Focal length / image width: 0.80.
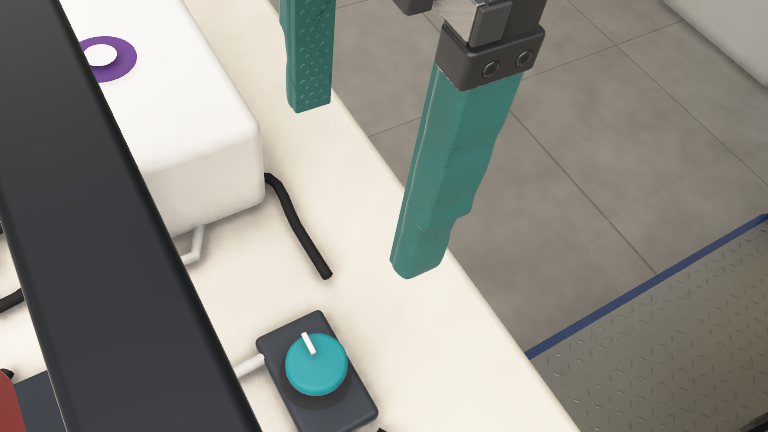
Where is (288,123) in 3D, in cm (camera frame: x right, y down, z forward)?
(-9.8, -9.5, 63.5)

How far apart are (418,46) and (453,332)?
4.781ft

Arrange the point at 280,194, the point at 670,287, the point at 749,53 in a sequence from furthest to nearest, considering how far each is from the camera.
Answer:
1. the point at 749,53
2. the point at 670,287
3. the point at 280,194

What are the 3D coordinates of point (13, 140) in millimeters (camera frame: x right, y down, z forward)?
(-50, -10, 84)

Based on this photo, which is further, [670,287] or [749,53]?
[749,53]

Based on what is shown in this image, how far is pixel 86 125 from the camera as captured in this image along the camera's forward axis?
0.284 ft

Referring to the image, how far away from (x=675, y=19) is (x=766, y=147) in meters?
0.57

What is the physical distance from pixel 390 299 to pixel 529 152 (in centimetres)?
121.2

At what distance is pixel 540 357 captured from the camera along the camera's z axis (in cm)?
115.1

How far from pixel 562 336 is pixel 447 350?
2.417 ft

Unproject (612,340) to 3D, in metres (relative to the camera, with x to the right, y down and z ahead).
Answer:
(0.441, 0.240, 1.187)

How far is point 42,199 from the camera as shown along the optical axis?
0.08m

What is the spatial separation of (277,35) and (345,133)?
164 millimetres

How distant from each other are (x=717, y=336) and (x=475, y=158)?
4.110 ft

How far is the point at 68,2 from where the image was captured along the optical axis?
538mm

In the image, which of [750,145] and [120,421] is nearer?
[120,421]

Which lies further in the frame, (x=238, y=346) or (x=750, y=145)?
(x=750, y=145)

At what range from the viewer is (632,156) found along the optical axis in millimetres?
1693

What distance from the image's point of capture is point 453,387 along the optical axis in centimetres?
49.7

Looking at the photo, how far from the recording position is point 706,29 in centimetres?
202.1

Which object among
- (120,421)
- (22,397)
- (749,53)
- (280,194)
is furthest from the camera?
(749,53)

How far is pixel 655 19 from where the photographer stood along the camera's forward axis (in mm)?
2063

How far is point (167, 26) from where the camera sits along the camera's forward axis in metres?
0.54
